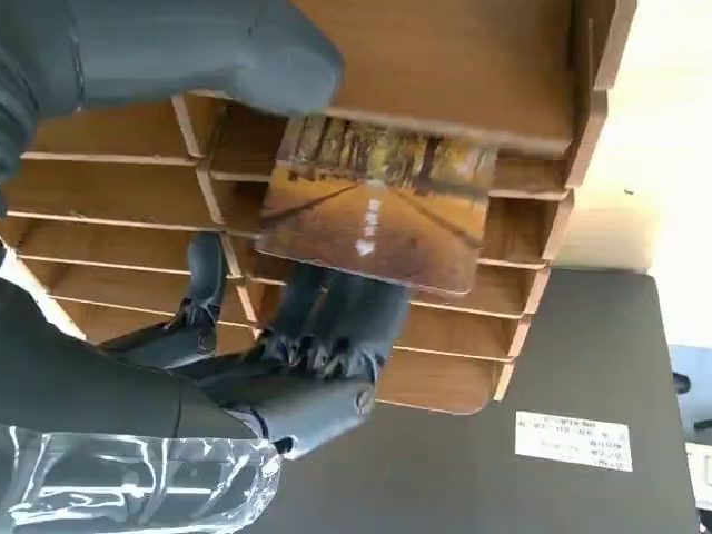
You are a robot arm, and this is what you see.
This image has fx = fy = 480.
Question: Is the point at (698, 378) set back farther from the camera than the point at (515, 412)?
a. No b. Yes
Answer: b. Yes

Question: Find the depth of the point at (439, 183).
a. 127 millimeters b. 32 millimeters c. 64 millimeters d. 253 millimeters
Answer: a. 127 millimeters

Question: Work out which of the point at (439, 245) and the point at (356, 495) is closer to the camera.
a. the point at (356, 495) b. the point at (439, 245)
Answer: b. the point at (439, 245)

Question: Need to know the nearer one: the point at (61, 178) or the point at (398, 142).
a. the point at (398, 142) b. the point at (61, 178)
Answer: a. the point at (398, 142)

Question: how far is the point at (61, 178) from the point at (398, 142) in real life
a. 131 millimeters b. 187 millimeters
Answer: a. 131 millimeters

